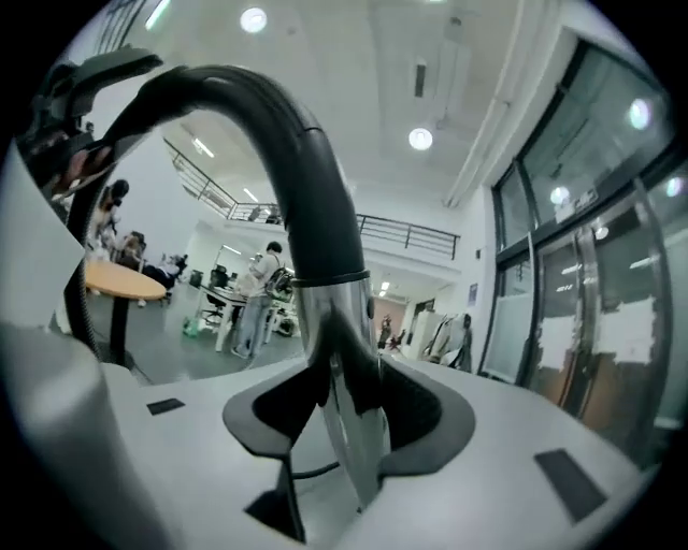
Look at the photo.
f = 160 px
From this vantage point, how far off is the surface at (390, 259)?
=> About 157.5 in
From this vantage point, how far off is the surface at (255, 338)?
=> About 84.5 in
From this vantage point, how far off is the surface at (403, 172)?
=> About 173.9 in
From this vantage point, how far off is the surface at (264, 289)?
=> About 83.0 in
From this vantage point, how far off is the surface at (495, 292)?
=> About 95.9 in
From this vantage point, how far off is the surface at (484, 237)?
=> About 106.8 in
